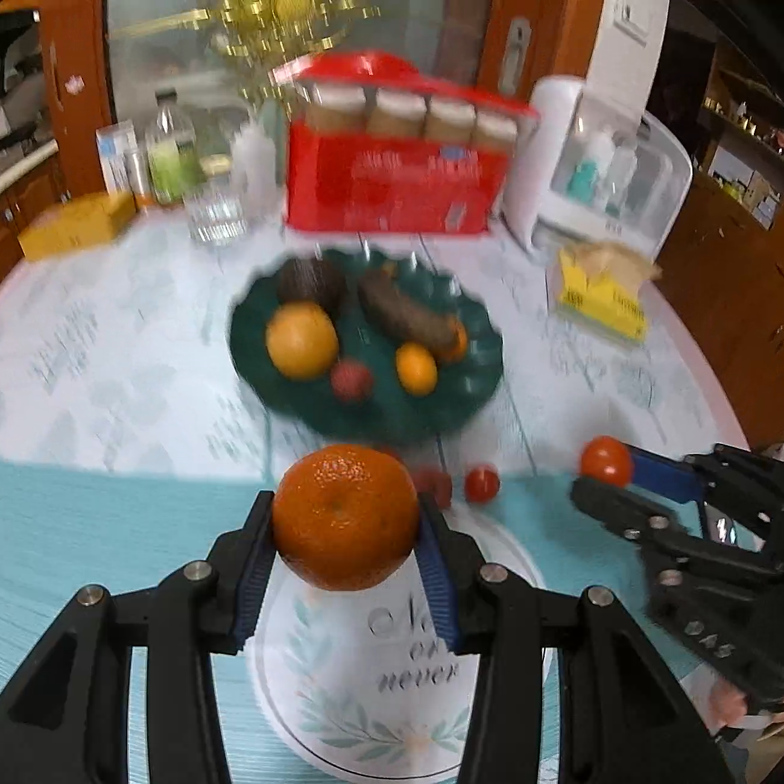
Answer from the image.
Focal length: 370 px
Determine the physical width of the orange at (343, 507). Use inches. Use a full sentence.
The orange at (343, 507) measures 1.6 inches across.
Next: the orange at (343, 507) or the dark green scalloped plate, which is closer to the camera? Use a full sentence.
In the depth comparison of the orange at (343, 507) and the dark green scalloped plate, the closer one is the orange.
